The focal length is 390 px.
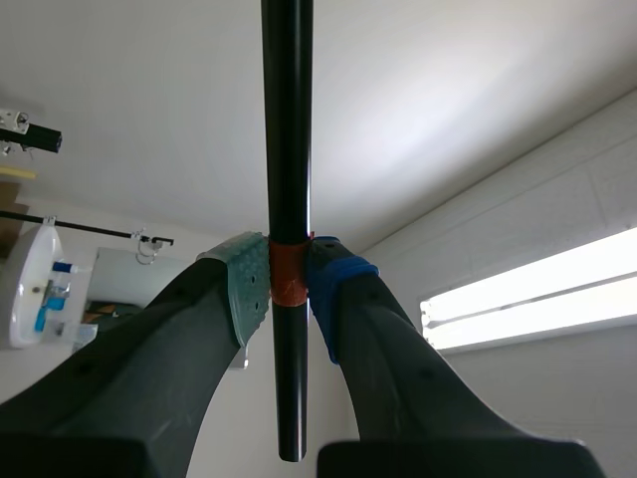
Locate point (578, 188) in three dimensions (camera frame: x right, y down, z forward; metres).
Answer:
(0.970, -0.183, 1.471)

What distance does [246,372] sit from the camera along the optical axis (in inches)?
97.09

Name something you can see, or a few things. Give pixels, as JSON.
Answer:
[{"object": "orange band", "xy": [288, 275]}]

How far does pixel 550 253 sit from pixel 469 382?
683 millimetres

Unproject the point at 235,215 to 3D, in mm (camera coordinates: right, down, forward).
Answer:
(-533, -126, 2325)

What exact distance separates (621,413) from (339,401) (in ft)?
6.02

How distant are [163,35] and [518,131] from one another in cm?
137.9

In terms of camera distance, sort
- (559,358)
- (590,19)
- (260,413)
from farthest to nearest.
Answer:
(260,413) → (559,358) → (590,19)

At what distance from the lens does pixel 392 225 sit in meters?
2.43

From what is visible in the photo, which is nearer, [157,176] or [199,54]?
[199,54]

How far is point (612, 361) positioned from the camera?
1.26 metres

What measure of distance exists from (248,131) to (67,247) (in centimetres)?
132.0

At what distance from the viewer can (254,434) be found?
237.5 cm

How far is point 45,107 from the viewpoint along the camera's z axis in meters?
1.48

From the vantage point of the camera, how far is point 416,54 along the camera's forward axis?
1259 mm

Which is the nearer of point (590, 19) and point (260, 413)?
point (590, 19)

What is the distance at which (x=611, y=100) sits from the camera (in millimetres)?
1429

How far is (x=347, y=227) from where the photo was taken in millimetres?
2463
